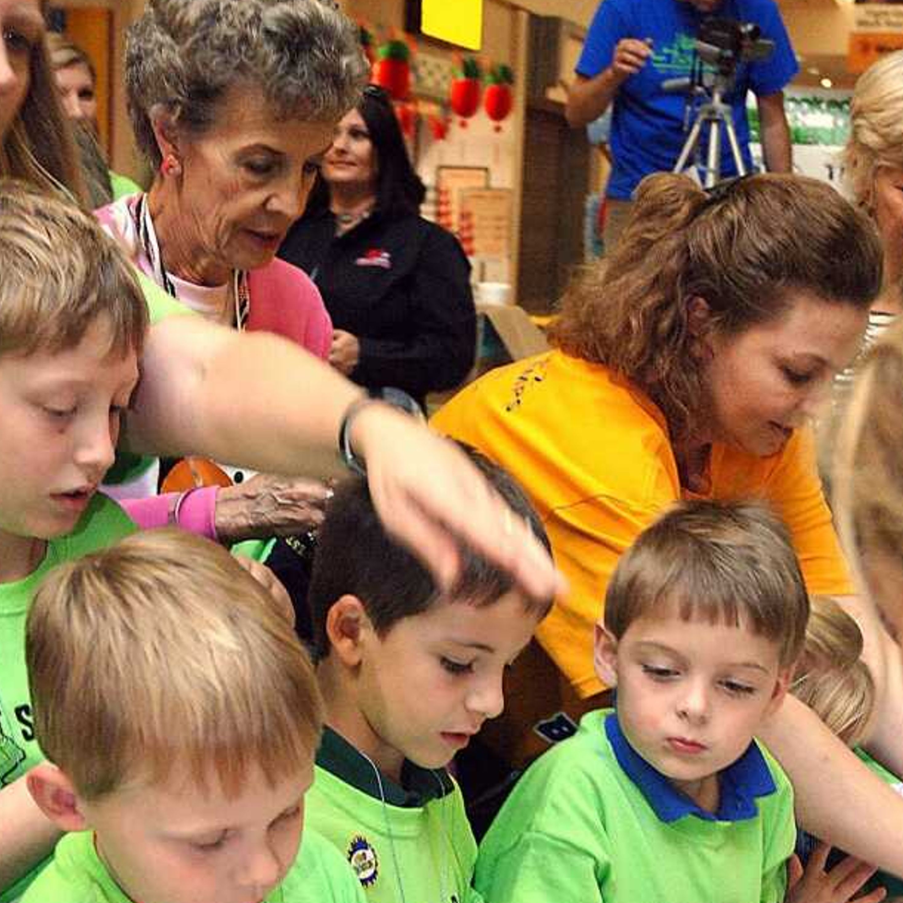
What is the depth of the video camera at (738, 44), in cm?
611.7
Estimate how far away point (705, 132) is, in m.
6.172
